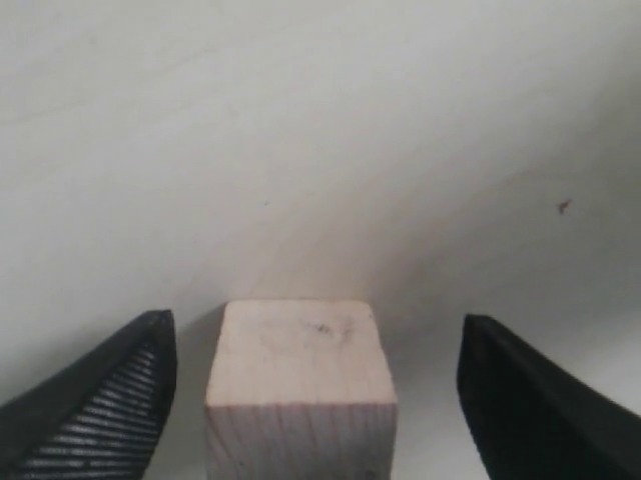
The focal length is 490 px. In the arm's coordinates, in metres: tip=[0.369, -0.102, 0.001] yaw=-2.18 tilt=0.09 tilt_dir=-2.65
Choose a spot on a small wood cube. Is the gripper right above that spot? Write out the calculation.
Small wood cube: pixel (301, 400)
Spot straight below the gripper: (325, 349)
Gap right in the image ≈ -0.006 m
Gap up in the image ≈ 0.004 m
Image right, in the arm's axes = (cos(yaw), sin(yaw)) = (cos(-2.18), sin(-2.18)) = (-0.572, -0.820)
Image up, in the arm's axes = (-sin(yaw), cos(yaw)) = (0.820, -0.572)
Move = gap right × image right + gap up × image up = -0.006 × (-0.572, -0.820) + 0.004 × (0.820, -0.572) = (0.007, 0.003) m
Goal = tip + move = (0.369, -0.102) + (0.007, 0.003) = (0.376, -0.099) m
Distance to move = √(0.007² + 0.003²) = 0.008 m
Lined up (within 0.02 m)? 0.008 < 0.02, so yes
